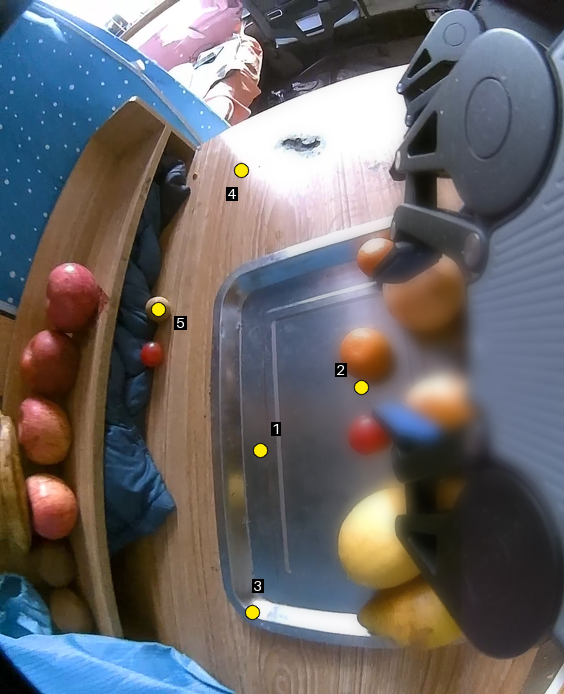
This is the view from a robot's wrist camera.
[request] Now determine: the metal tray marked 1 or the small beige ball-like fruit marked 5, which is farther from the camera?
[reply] The small beige ball-like fruit.
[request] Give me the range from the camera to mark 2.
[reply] 21.0 cm.
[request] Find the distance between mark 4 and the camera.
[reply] 32.9 cm.
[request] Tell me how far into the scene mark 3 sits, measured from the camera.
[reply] 18.1 cm.
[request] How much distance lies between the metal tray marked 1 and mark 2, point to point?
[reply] 8.9 cm.
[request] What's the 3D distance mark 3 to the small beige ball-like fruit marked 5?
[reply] 29.2 cm.
